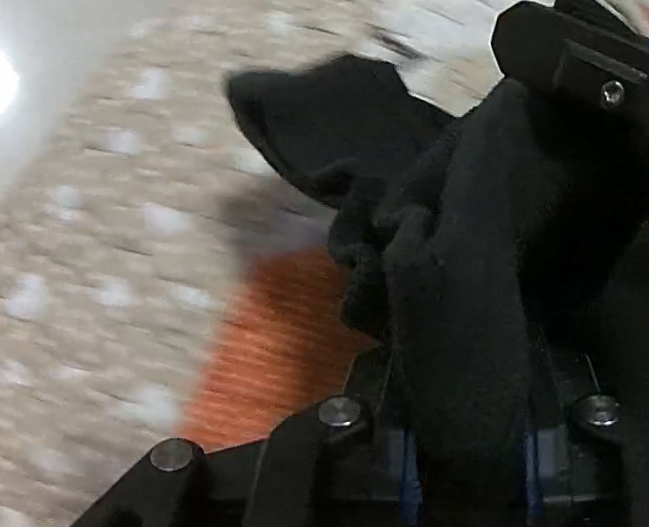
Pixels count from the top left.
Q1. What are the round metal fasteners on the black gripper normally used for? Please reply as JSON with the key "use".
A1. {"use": "holding parts together"}

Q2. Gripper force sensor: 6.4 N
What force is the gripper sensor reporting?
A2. The gripper force sensor reads 6.4 N.

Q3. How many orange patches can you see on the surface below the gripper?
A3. There is one orange patch.

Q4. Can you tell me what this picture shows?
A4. A black robot gripper is holding a bunched-up piece of black cloth above a beige surface with white flecks and an orange patch.

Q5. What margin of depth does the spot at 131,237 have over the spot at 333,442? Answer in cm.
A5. 10.0

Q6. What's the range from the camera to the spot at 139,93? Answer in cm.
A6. 19.7

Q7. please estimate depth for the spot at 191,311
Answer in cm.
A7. 17.5

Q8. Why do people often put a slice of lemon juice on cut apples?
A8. To stop them browning.

